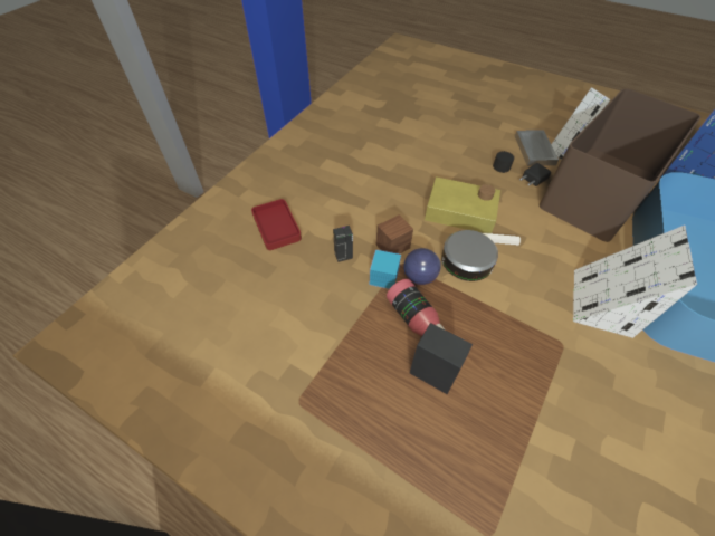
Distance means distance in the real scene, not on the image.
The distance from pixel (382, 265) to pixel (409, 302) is 8 centimetres.
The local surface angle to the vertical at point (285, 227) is 90°.
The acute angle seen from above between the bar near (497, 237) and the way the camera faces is 83°.
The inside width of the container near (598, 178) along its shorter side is 13 centimetres.
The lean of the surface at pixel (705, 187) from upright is 0°.
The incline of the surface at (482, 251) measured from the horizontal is 0°.
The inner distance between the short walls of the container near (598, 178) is 24 centimetres.
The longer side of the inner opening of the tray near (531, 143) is 9 centimetres.
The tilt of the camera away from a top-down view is 37°.
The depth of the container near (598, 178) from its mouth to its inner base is 13 centimetres.
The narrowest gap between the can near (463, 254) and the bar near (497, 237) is 1 centimetre.
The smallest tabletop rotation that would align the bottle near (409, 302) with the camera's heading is 32°.
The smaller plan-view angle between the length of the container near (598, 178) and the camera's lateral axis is 48°.
